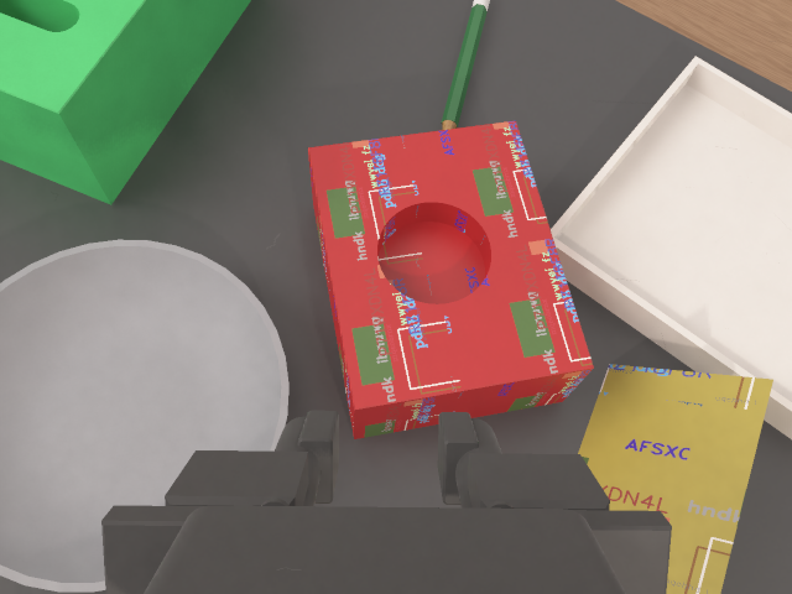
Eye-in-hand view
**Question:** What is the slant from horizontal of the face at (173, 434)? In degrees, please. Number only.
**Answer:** 0

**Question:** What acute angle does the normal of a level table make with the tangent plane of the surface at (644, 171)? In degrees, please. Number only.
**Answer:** 90

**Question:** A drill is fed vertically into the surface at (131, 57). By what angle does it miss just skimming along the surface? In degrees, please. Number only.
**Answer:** 0

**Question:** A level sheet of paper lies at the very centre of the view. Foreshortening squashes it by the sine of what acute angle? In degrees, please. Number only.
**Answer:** 66

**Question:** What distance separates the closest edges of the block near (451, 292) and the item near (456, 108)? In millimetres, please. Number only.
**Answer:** 22

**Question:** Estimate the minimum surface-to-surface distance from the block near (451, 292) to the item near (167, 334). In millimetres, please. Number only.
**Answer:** 22

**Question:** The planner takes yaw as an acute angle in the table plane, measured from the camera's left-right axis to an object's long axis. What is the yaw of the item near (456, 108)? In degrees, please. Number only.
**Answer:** 76

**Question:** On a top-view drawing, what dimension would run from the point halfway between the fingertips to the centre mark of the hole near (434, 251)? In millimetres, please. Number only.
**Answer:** 100

